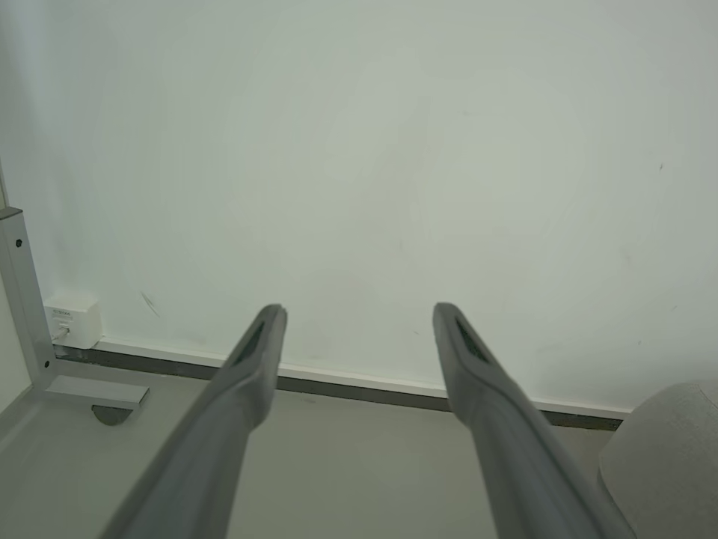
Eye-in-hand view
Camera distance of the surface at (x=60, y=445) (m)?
The surface at (x=60, y=445) sits about 0.580 metres away.
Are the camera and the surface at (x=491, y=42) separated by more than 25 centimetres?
Yes
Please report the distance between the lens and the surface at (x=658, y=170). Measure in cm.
Depth: 62.3 centimetres.
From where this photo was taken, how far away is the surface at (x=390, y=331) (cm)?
It's about 74.5 centimetres away.
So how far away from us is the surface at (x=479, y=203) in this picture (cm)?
About 64.3 centimetres from the camera.
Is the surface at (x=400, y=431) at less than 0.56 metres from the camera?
No
